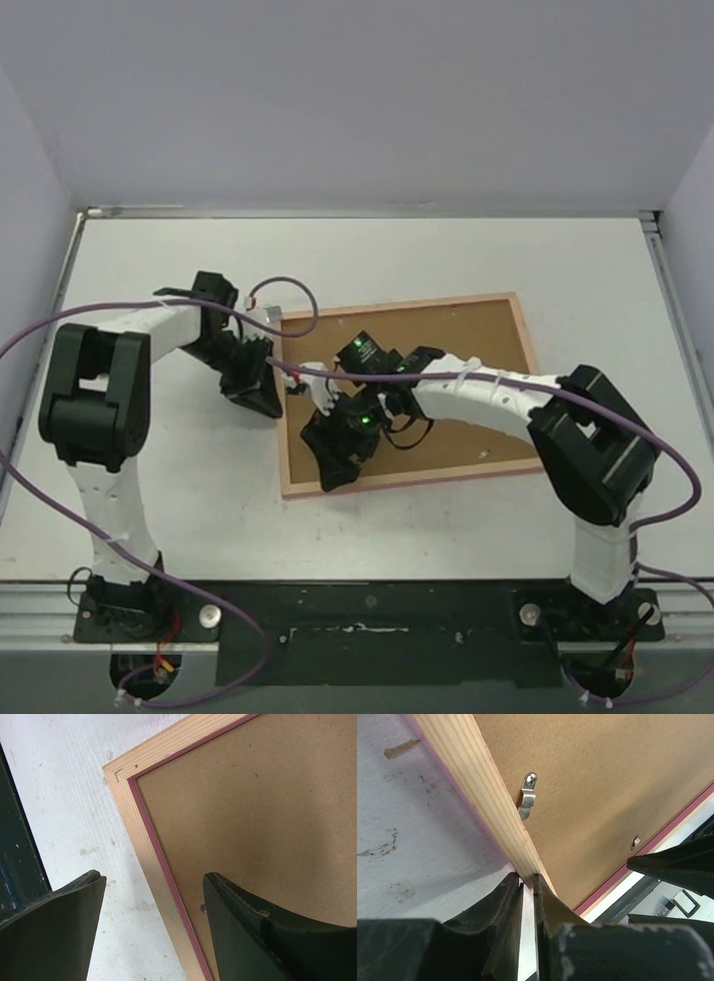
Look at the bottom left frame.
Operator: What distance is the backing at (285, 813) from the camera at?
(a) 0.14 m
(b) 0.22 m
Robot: (a)
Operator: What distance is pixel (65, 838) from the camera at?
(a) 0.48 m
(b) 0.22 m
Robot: (b)
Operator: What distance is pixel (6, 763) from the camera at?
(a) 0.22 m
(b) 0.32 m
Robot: (a)
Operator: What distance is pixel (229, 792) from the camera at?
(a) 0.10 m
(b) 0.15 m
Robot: (b)
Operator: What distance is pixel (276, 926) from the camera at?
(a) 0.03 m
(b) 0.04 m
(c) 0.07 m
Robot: (c)
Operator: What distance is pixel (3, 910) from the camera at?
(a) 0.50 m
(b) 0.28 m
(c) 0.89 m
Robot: (b)
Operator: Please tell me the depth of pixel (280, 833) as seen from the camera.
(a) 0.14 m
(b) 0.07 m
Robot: (a)
